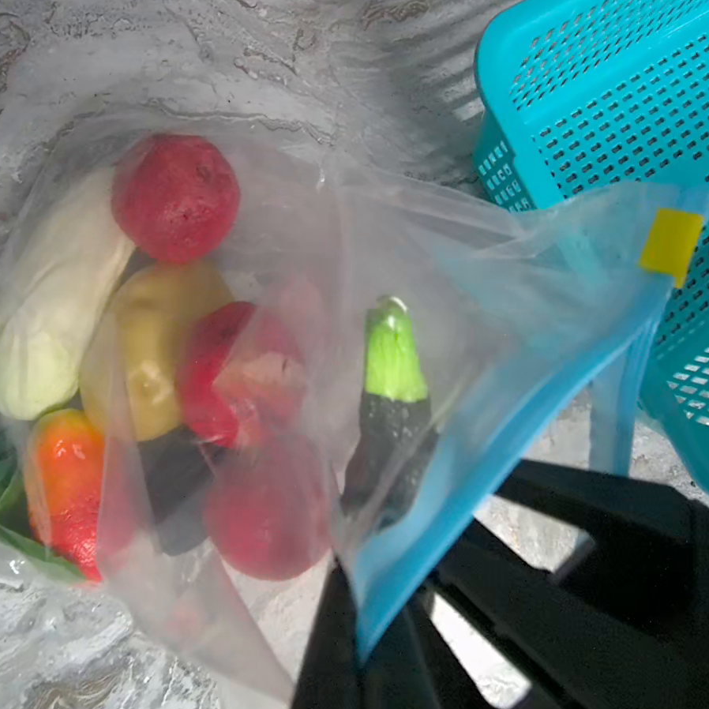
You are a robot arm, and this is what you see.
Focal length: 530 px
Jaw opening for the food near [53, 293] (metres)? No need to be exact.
roughly 0.05 metres
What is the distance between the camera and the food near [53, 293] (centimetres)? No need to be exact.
It's roughly 25 centimetres from the lens.
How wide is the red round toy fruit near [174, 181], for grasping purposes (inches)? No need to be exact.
It's about 2 inches across.
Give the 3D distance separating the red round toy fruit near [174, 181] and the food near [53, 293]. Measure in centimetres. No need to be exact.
About 8 centimetres.
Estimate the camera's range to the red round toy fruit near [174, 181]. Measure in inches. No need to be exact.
10 inches, roughly.
